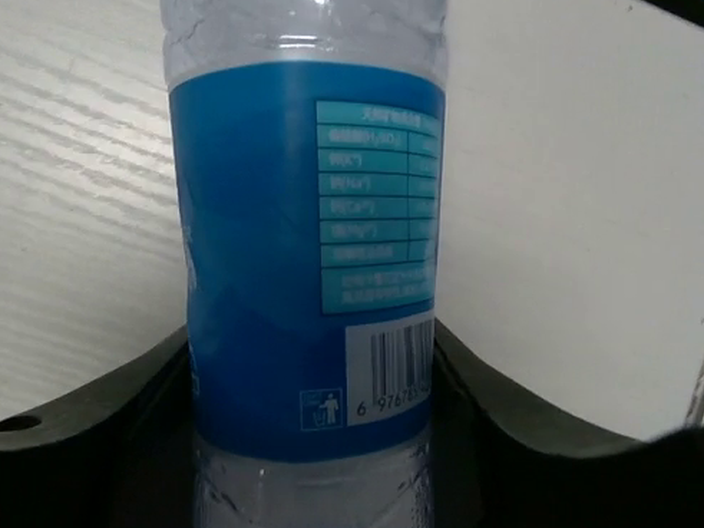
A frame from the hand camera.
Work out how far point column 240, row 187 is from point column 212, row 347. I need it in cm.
2.9
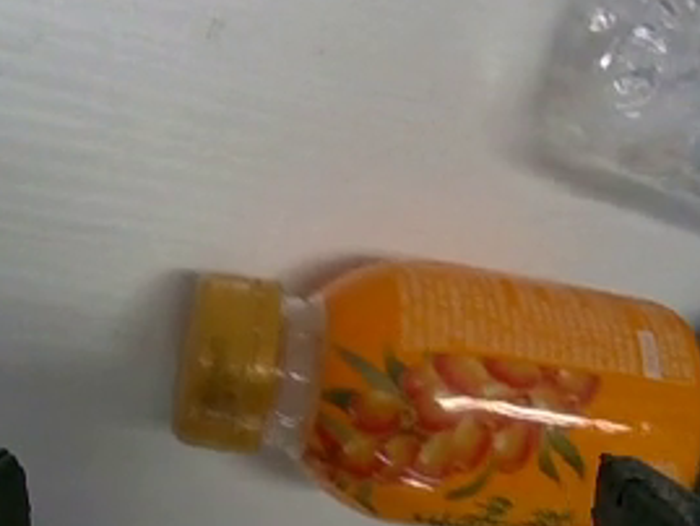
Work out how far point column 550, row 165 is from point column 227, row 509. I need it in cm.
12.7
